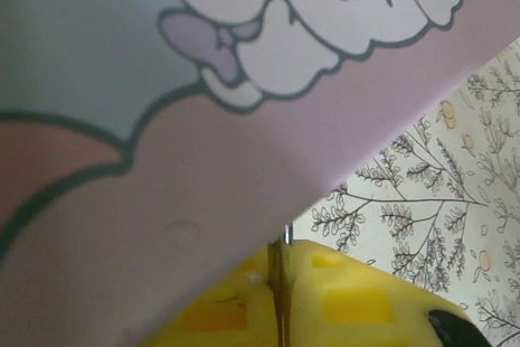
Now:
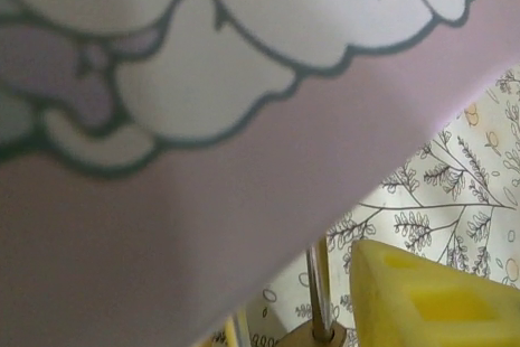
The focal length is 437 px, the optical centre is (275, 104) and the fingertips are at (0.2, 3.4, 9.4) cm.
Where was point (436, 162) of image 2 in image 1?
[418, 161]
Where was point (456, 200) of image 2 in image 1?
[436, 196]
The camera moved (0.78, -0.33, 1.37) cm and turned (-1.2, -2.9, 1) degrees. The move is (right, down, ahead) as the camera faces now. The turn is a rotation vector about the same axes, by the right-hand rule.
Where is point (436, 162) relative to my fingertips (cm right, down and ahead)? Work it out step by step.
Same point in image 1: (418, 161)
Lens distortion: small
Corrected for the turn = (418, 161) rotated by (1.2, 2.9, -1) degrees = (443, 150)
Parallax in y = 150 - 162 = -12 px
Pixels from centre = 150 - 104 = 46 px
Depth = (focal length * move down - pixels from centre * move ahead) / parallax = (437 * (-0.33) - 46 * 1.37) / (-12) = (-144.21 - 63.02) / (-12) = -207.23 / (-12) = 17.3 cm
Right of the camera = (x - centre x) * depth / focal length = (436 - 275) * 17.3 / 437 = 6.4 cm
Down from the camera = (y - centre y) * depth / focal length = (162 - 104) * 17.3 / 437 = 2.3 cm
Offset = (right, down, depth) - fingertips = (6.4, 2.3, 17.3) - (0.2, 3.4, 9.4) = (6.2, -1.1, 7.9) cm
Between the fingers? no
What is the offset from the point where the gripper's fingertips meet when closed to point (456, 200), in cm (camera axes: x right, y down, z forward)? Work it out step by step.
Same point in image 1: (436, 196)
Lens distortion: small
Corrected for the turn = (436, 196) rotated by (1.2, 2.9, -1) degrees = (462, 185)
Parallax in y = 185 - 200 = -15 px
Pixels from centre = 185 - 104 = 81 px
Depth = (focal length * move down - pixels from centre * move ahead) / parallax = (437 * (-0.33) - 81 * 1.37) / (-15) = (-144.21 - 110.97) / (-15) = -255.18 / (-15) = 17.0 cm
Right of the camera = (x - centre x) * depth / focal length = (456 - 275) * 17.0 / 437 = 7.0 cm
Down from the camera = (y - centre y) * depth / focal length = (200 - 104) * 17.0 / 437 = 3.7 cm
Offset = (right, down, depth) - fingertips = (7.0, 3.7, 17.0) - (0.2, 3.4, 9.4) = (6.8, 0.3, 7.6) cm
Between the fingers? no
